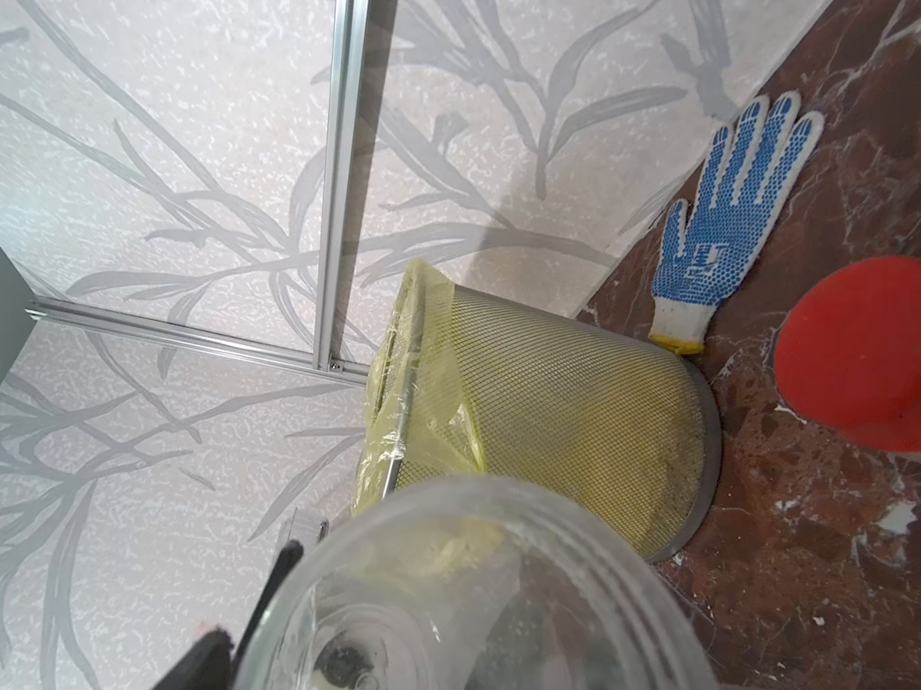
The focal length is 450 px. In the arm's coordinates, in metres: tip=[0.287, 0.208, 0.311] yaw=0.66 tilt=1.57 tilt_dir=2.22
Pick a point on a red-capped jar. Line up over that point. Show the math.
Red-capped jar: at (919, 349)
Spot straight below the gripper: right of the picture
Gap right in the picture ≈ 0.069 m (measured parallel to the ground, though from here the point appears left of the landing spot)
Gap up in the picture ≈ 0.088 m
Picture right, in the arm's axes = (cos(yaw), sin(yaw)) = (cos(0.66), sin(0.66)) = (0.790, 0.613)
Picture up, in the arm's axes = (-sin(yaw), cos(yaw)) = (-0.613, 0.790)
Move = gap right × picture right + gap up × picture up = 0.069 × (0.790, 0.613) + 0.088 × (-0.613, 0.790) = (0.001, 0.112) m
New position = tip + move = (0.287, 0.208) + (0.001, 0.112) = (0.288, 0.320) m
Length of the move = √(0.001² + 0.112²) = 0.112 m
Lined up before the move (within 0.02 m)? 0.112 ≥ 0.02, so no
